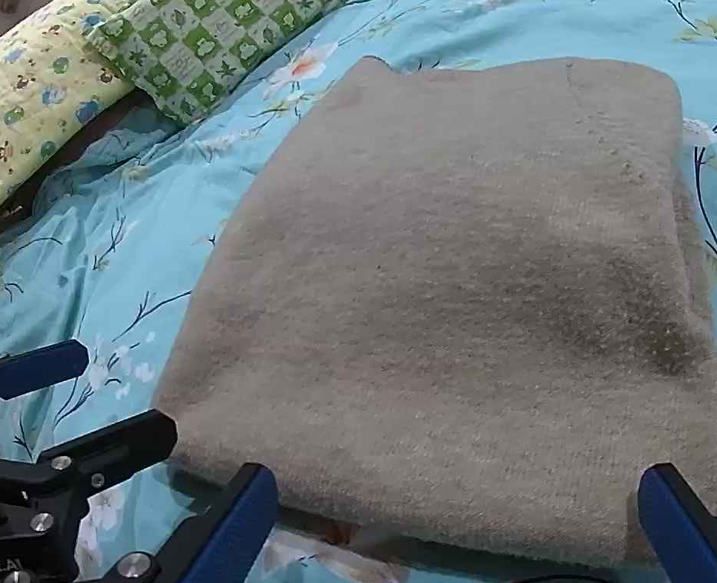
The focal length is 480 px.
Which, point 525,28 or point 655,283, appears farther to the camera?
point 525,28

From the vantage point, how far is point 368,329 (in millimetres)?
162

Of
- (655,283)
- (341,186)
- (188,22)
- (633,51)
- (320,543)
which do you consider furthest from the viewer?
(188,22)

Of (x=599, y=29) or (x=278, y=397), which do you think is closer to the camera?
(x=278, y=397)

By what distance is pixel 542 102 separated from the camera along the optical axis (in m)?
0.208

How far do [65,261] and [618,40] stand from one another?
1.749ft

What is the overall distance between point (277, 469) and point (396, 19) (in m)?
0.473

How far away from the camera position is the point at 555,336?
0.447ft

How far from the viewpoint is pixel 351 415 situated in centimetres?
15.0

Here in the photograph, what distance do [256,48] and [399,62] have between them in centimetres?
24.8

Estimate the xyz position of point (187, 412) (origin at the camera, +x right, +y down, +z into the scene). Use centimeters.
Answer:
(-7.1, 4.6, 18.1)

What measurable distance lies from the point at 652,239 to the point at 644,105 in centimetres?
9.6

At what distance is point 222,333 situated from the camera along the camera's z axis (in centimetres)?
18.9

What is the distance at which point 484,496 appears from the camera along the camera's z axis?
0.120m

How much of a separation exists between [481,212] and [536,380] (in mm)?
64

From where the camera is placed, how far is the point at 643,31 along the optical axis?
0.302m

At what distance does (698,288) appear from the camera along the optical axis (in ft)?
0.441

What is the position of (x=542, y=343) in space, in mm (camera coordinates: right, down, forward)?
(56, 16, 137)

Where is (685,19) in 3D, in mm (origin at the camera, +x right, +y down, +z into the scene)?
(257, -246, 288)

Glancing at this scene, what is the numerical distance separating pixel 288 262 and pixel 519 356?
3.95 inches

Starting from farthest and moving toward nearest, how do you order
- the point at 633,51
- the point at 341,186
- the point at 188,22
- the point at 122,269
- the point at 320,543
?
1. the point at 188,22
2. the point at 122,269
3. the point at 633,51
4. the point at 341,186
5. the point at 320,543

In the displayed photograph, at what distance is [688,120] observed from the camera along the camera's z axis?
230 mm

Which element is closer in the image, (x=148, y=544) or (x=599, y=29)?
(x=148, y=544)
